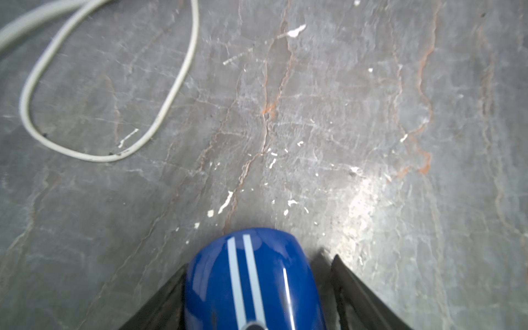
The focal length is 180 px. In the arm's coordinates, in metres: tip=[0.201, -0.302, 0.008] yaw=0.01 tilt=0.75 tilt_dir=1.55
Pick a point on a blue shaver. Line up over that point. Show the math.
Blue shaver: at (251, 285)
Where the gripper would land: (262, 271)
Gap right in the image ≈ -0.005 m
Gap up in the image ≈ 0.001 m
Image right, in the arm's axes = (cos(yaw), sin(yaw)) = (cos(0.01), sin(0.01)) = (1.000, 0.010)
Image up, in the arm's axes = (-sin(yaw), cos(yaw)) = (-0.010, 1.000)
Move = gap right × image right + gap up × image up = -0.005 × (1.000, 0.010) + 0.001 × (-0.010, 1.000) = (-0.005, 0.001) m
Goal = tip + move = (0.201, -0.302) + (-0.005, 0.001) = (0.196, -0.301) m
Distance to move = √((-0.005)² + 0.001²) = 0.005 m
Lined up already (within 0.02 m)? 0.005 < 0.02, so yes
